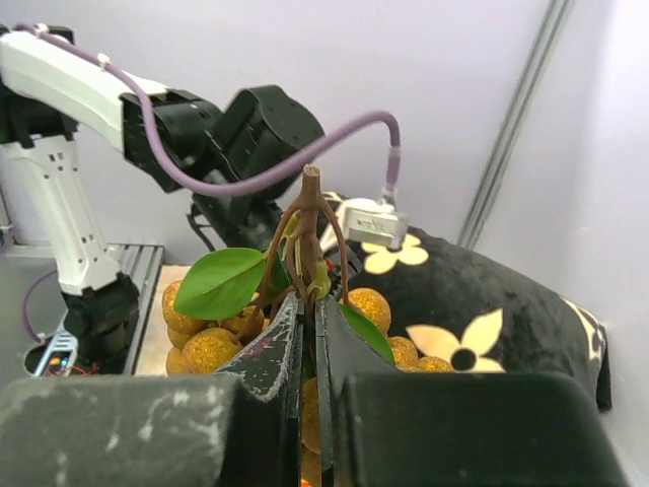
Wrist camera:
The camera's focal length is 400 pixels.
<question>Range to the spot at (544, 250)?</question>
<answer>It's roughly 79.6 centimeters from the lens.</answer>
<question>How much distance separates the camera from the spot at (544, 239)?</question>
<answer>It's about 79.7 centimeters away.</answer>
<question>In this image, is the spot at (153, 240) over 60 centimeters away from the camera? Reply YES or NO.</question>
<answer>YES</answer>
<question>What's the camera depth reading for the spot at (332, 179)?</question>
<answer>The spot at (332, 179) sits about 86.6 centimeters away.</answer>
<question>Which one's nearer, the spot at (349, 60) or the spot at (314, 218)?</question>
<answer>The spot at (314, 218), by the look of it.</answer>
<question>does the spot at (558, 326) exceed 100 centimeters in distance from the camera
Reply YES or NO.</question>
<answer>NO</answer>
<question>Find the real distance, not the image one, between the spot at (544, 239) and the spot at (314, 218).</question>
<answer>About 79.8 centimeters.</answer>
